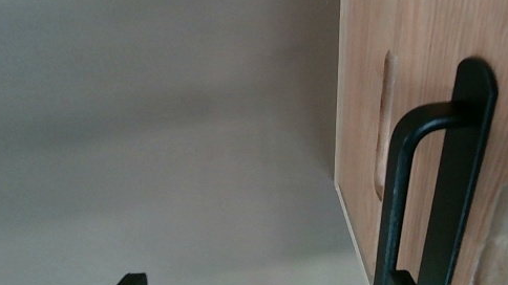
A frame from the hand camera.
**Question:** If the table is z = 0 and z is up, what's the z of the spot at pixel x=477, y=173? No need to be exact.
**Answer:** 27 centimetres.

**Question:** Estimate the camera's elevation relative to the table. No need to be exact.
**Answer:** 41 centimetres.

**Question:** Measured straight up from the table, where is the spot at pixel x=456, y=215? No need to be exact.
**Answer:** 27 centimetres.

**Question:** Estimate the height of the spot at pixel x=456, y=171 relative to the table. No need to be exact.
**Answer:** 26 centimetres.

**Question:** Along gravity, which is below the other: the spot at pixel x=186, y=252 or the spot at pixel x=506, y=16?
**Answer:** The spot at pixel x=186, y=252.

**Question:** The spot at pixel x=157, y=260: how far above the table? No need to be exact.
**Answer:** 0 centimetres.

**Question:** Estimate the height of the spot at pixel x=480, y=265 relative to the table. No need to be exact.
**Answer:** 29 centimetres.

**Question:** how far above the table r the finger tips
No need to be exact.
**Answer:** 29 centimetres.

